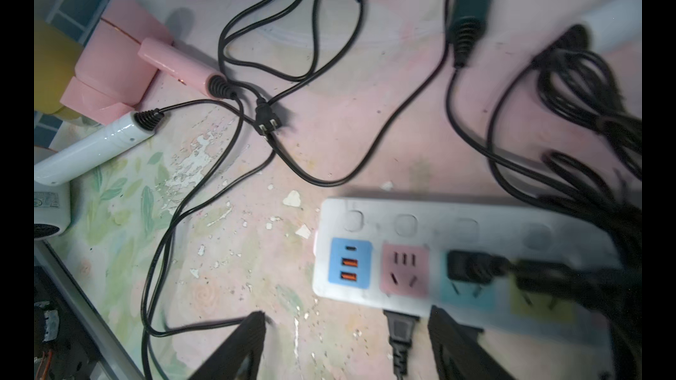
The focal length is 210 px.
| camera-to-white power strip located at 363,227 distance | 172 mm |
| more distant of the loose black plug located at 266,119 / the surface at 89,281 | the surface at 89,281 |
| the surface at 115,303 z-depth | 271 mm |
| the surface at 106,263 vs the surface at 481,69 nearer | the surface at 481,69 |
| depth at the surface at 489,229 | 150 mm |
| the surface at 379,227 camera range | 169 mm |
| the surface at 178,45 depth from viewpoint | 328 mm |
